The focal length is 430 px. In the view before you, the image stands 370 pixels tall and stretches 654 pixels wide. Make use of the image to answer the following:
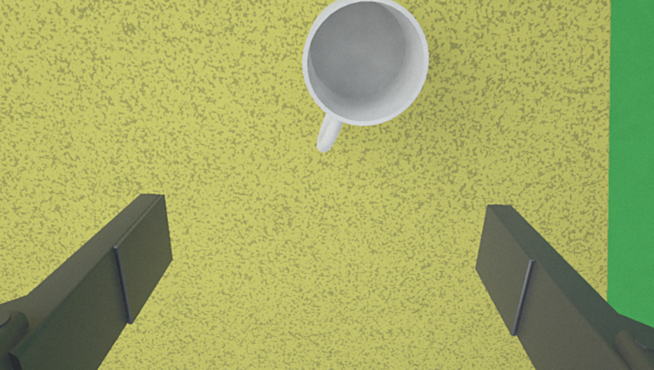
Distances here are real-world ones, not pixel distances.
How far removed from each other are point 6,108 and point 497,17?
16.90 inches

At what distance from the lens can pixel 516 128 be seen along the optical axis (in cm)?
39.1

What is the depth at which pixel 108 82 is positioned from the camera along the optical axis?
1.220 ft

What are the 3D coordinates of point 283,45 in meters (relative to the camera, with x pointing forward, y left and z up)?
(0.360, 0.036, 0.117)

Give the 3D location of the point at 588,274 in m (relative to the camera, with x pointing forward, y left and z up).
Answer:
(0.457, -0.278, -0.095)

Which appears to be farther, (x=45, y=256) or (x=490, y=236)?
(x=45, y=256)

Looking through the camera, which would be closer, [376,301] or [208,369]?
[376,301]

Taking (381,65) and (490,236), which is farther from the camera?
(381,65)

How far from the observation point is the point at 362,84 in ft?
1.213

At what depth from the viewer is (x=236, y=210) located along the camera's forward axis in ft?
1.389

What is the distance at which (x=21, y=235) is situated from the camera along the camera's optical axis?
1.423 ft

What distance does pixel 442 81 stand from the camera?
0.373 m

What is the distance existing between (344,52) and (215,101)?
0.120 metres

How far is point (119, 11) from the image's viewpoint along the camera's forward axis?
13.74 inches

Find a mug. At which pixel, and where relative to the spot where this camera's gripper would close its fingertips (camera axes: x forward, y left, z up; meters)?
(363, 64), offset (0.238, -0.031, 0.116)

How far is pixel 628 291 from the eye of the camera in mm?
1518

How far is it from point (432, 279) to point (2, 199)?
0.437 metres

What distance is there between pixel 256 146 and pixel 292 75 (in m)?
0.073
